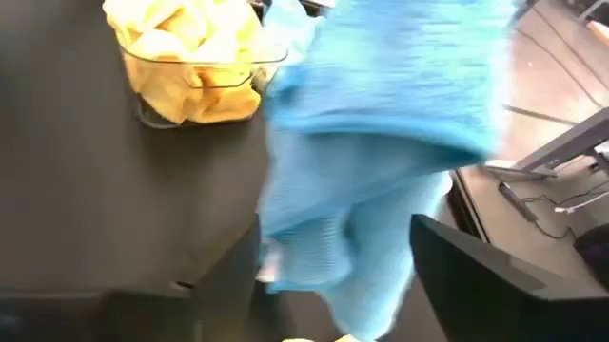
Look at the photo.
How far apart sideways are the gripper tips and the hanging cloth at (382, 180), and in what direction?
right: 0.6 in
